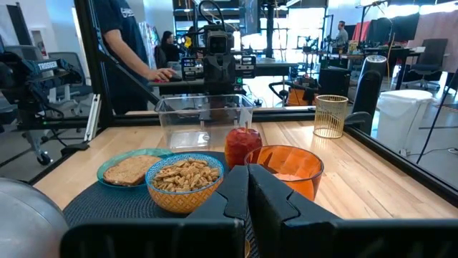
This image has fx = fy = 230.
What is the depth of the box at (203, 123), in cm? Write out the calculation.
Actual span ≈ 21.7 cm
Edges: (161, 125), (250, 121)
Span in the image = sqrt((250 - 161)^2 + (125 - 121)^2) = 89 px
Distance from the camera = focal length * actual span / span in the image = 230 * 21.7 / 89 = 56.1 cm
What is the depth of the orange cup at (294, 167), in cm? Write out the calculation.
Actual span ≈ 8.5 cm
Edges: (260, 148), (319, 181)
Span in the image = sqrt((319 - 260)^2 + (181 - 148)^2) = 68 px
Distance from the camera = focal length * actual span / span in the image = 230 * 8.5 / 68 = 28.8 cm
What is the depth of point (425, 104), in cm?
221.7
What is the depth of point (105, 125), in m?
0.74
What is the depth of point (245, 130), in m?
0.46
